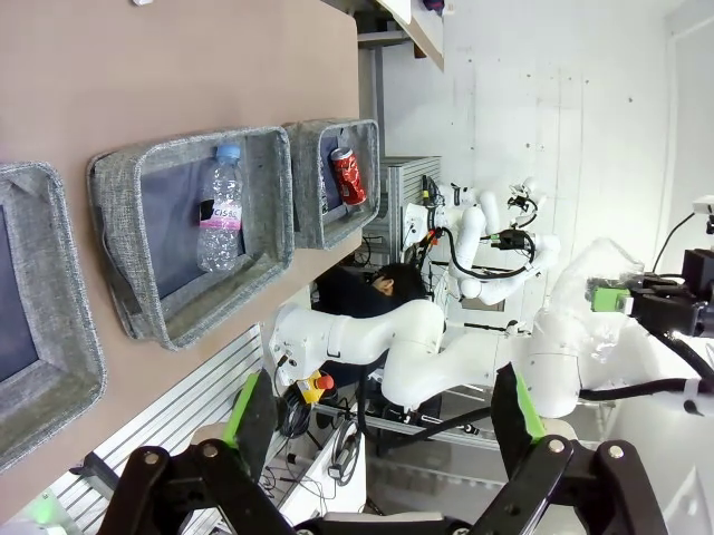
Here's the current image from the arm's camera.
Question: How far off is point (59, 136) from point (577, 175) (m)? Roughly is fine.
Answer: approximately 3.50 meters

Question: Point (57, 60) vs point (577, 175): is the first one farther from the camera? True or false?
Answer: false

Question: I want to know how far point (131, 347) is from the camera. Use m. Roughly is fine.
Answer: approximately 0.43 meters

Question: Taking 2 meters as the threshold, is point (276, 391) beyond it from the camera? True or false?
Answer: false

